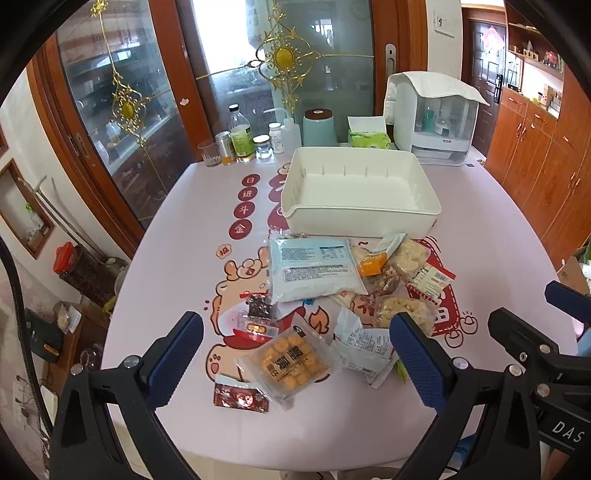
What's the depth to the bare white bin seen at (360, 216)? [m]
0.397

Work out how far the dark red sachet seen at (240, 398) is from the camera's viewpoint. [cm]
27.1

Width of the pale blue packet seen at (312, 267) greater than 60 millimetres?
yes

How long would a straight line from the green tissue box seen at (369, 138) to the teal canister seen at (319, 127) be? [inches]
6.2

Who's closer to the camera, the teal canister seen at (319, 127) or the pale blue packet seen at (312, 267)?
pale blue packet

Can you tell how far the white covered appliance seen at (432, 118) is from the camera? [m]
0.489

